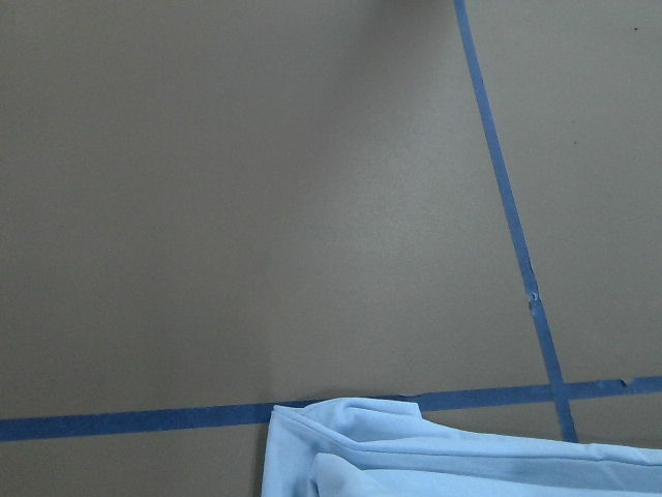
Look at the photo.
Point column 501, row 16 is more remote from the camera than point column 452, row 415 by 5.7 in.
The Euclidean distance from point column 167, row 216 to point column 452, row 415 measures 8.0 in.
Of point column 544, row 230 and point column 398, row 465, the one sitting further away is point column 544, row 230.
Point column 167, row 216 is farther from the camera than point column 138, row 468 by 2.1 in.
